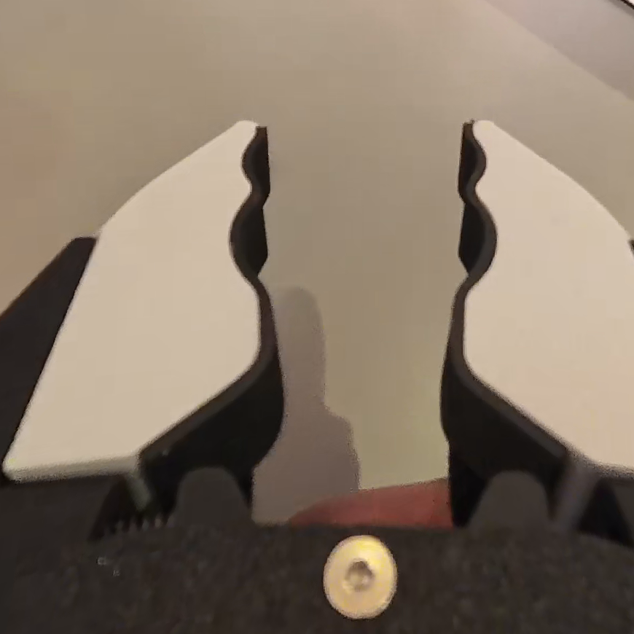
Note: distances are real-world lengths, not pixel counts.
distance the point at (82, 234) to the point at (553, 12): 24.9 centimeters
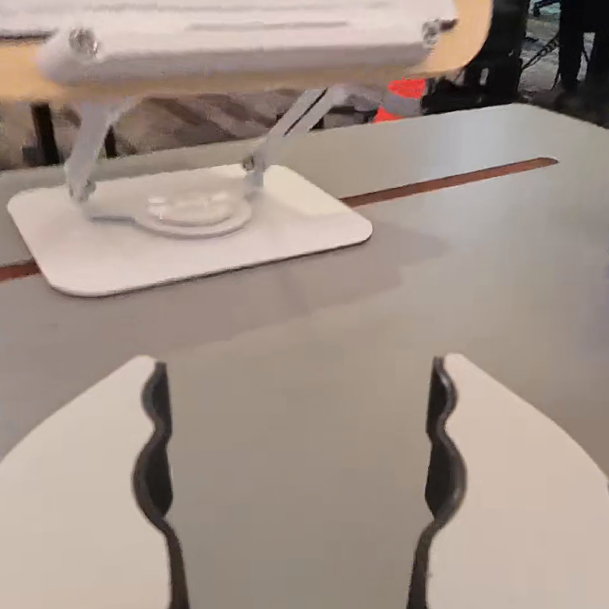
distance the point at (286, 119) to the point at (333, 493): 30.1 centimeters
